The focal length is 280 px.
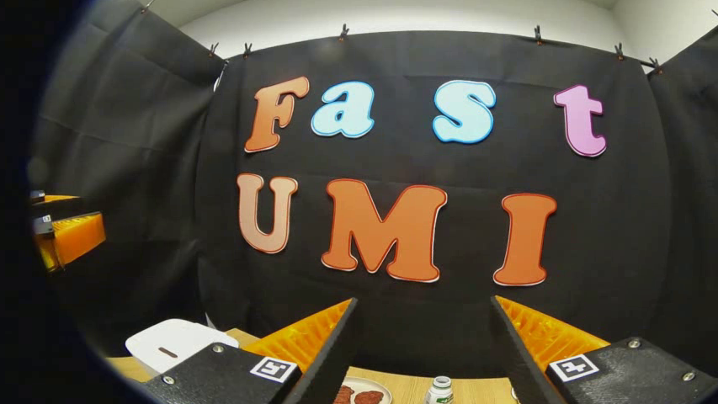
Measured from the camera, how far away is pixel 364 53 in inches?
33.91

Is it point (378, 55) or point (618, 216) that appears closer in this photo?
point (618, 216)

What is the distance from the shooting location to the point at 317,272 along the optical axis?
845 mm

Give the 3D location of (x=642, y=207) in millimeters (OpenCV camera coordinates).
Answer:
(856, 48, 479)

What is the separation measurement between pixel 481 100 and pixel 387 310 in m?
0.788

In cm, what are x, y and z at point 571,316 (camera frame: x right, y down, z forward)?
(60.1, 42.6, 55.5)

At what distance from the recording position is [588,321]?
52.6cm

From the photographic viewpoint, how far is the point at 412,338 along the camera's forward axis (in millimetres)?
728

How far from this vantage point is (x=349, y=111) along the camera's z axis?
84.8 cm

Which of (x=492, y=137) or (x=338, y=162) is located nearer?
(x=492, y=137)

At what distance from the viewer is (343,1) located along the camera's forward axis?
1155 mm

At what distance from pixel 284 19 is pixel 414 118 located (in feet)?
4.112

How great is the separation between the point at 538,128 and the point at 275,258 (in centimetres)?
98.5

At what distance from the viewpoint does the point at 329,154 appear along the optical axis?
85.6cm

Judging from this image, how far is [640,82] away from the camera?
0.470 metres

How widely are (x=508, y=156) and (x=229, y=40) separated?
184.7cm

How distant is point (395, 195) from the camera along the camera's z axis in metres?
0.770

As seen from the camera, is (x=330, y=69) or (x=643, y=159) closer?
(x=643, y=159)

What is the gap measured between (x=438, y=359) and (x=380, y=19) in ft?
5.660

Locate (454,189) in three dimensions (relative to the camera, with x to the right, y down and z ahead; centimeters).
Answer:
(26.4, -3.7, 71.3)

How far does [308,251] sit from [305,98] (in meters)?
0.603
